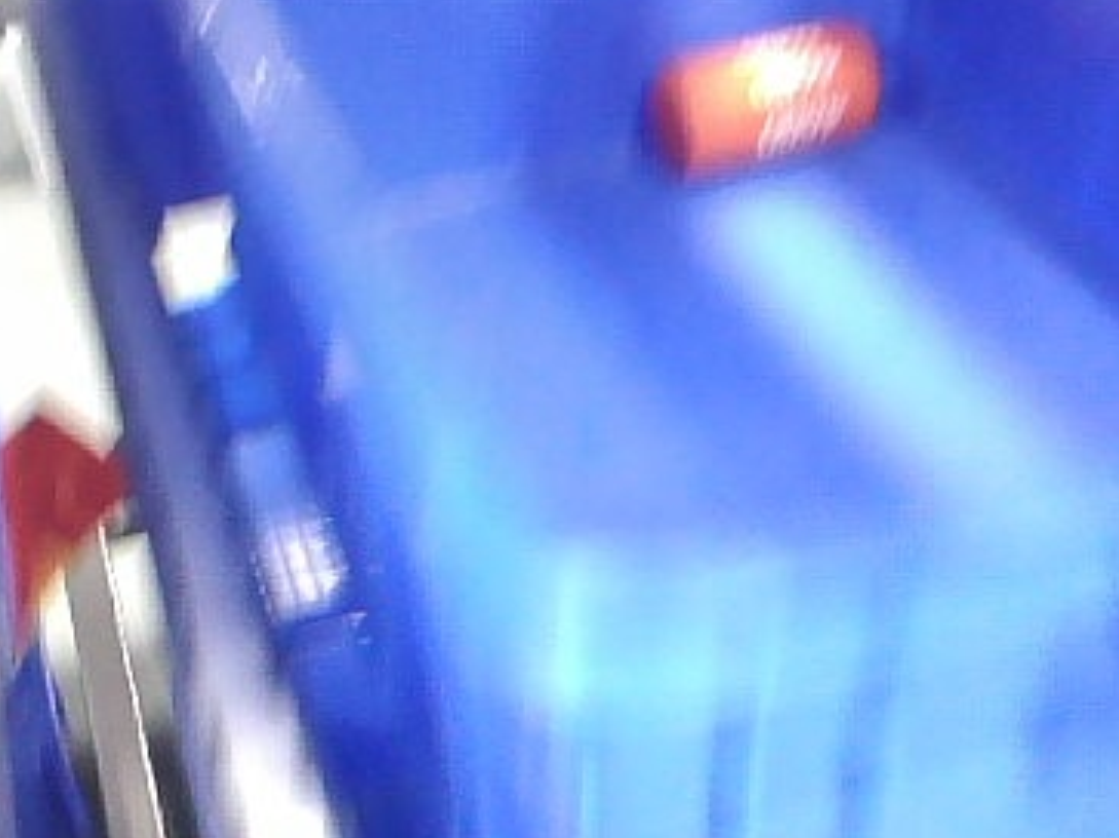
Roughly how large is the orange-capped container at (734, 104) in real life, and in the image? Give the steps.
Physical span ≈ 9.5 cm
Edge pixels: (656, 125), (879, 66)
Apparent span = √((879 − 656)² + (125 − 66)²) = 231 px
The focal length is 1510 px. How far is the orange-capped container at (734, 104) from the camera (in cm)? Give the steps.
Distance = focal length × physical span / apparent span = 1510 × 9.5 / 231 = 62.1 cm
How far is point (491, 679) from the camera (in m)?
0.25
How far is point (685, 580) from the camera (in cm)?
23.9
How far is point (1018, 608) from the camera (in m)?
0.26
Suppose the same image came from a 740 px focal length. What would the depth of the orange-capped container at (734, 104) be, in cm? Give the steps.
Distance = focal length × physical span / apparent span = 740 × 9.5 / 231 = 30.4 cm
